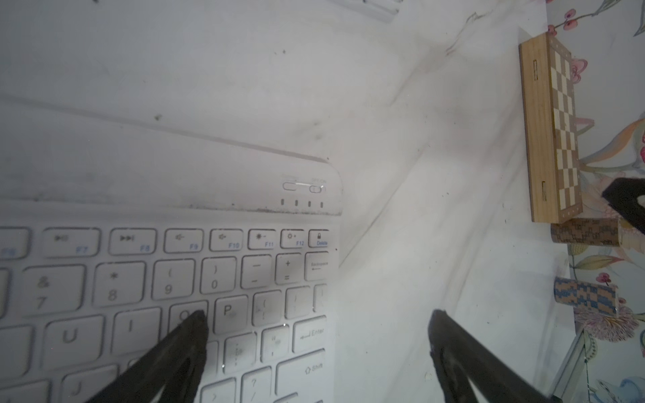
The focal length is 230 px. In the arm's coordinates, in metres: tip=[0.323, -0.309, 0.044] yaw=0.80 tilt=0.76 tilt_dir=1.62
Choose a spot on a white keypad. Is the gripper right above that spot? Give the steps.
White keypad: at (66, 242)
Where the gripper would land: (287, 299)
Error right in the image ≈ -0.085 m
Error up in the image ≈ 0.034 m
Image right, in the arm's axes = (cos(yaw), sin(yaw)) = (cos(0.80), sin(0.80)) = (0.697, 0.717)
Image up, in the arm's axes = (-sin(yaw), cos(yaw)) = (-0.717, 0.697)
Move = error right × image right + error up × image up = -0.085 × (0.697, 0.717) + 0.034 × (-0.717, 0.697) = (-0.084, -0.037) m
Target = tip + move = (0.323, -0.309) + (-0.084, -0.037) = (0.239, -0.346) m
Length of the move = √((-0.084)² + (-0.037)²) = 0.092 m
Lined up (within 0.02 m)? 0.092 ≥ 0.02, so no
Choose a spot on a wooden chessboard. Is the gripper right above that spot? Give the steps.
Wooden chessboard: at (545, 57)
Where the gripper would land: (287, 299)
Error right in the image ≈ 0.358 m
Error up in the image ≈ 0.235 m
Image right, in the arm's axes = (cos(yaw), sin(yaw)) = (cos(0.80), sin(0.80)) = (0.697, 0.717)
Image up, in the arm's axes = (-sin(yaw), cos(yaw)) = (-0.717, 0.697)
Move = error right × image right + error up × image up = 0.358 × (0.697, 0.717) + 0.235 × (-0.717, 0.697) = (0.081, 0.420) m
Target = tip + move = (0.323, -0.309) + (0.081, 0.420) = (0.404, 0.111) m
Length of the move = √(0.081² + 0.420²) = 0.428 m
Lined up (within 0.02 m)? 0.428 ≥ 0.02, so no
